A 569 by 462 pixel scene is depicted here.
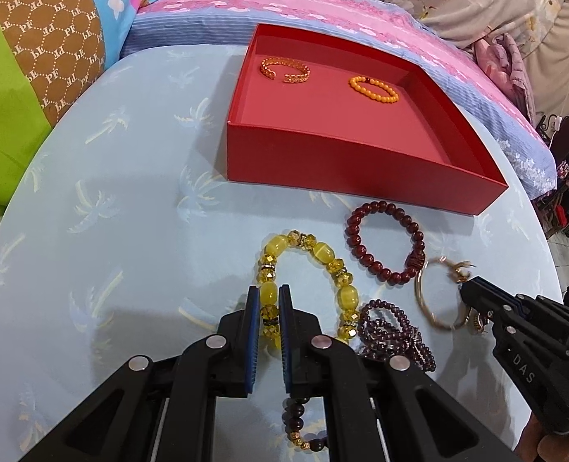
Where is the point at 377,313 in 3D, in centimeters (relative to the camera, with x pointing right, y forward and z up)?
(5.8, 14.4, -5.1)

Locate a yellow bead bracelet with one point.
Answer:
[305,281]

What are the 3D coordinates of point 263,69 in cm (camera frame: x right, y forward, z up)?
(-2.2, 25.2, 18.8)

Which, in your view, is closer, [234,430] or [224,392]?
[224,392]

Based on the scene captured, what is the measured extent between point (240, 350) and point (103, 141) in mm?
207

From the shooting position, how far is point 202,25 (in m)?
0.298

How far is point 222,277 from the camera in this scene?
13.8 centimetres

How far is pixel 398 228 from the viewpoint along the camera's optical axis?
179 millimetres

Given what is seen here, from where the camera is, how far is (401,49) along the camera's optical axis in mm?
355

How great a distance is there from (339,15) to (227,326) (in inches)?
25.81

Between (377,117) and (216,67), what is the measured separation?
0.652 feet

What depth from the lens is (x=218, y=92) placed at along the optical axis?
0.224 meters

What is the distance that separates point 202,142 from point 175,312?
130 mm

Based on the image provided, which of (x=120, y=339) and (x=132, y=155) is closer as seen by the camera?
(x=120, y=339)

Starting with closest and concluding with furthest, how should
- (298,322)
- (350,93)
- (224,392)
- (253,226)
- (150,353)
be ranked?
(224,392) < (298,322) < (150,353) < (253,226) < (350,93)

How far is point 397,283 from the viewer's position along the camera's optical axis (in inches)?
6.16

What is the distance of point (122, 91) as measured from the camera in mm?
209

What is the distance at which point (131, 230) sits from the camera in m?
0.139
